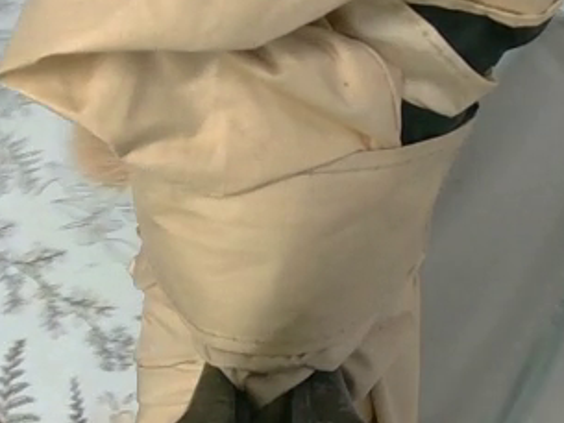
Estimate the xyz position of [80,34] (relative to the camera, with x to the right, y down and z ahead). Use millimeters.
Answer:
(-23, -20, 93)

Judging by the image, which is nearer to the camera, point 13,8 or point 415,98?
point 415,98

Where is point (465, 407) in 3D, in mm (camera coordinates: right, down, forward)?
(68, 73, 295)

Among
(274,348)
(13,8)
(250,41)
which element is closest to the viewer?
(250,41)

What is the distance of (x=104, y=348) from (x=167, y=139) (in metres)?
0.233

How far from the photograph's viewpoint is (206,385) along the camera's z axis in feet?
0.379

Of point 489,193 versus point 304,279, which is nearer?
point 304,279

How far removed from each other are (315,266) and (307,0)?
0.123 feet

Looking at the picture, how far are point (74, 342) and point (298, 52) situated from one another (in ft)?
0.817

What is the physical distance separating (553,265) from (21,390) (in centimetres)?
21.7

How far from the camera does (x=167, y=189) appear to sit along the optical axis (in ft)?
0.360

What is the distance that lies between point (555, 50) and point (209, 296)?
254 millimetres

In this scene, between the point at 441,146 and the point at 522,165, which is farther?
the point at 522,165

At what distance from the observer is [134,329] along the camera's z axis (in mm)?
321

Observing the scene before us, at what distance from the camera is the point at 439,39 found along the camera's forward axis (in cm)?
10.2

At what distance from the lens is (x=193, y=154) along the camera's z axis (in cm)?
10.4

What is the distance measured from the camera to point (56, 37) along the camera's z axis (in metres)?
0.094

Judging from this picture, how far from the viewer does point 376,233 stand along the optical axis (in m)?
0.114

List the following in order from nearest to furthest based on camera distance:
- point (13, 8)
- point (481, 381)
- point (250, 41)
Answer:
1. point (250, 41)
2. point (481, 381)
3. point (13, 8)

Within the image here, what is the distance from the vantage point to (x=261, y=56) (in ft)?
0.331

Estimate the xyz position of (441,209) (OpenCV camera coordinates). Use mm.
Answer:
(62, 0, 315)

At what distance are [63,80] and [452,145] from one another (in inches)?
2.13

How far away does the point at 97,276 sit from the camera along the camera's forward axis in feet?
1.078
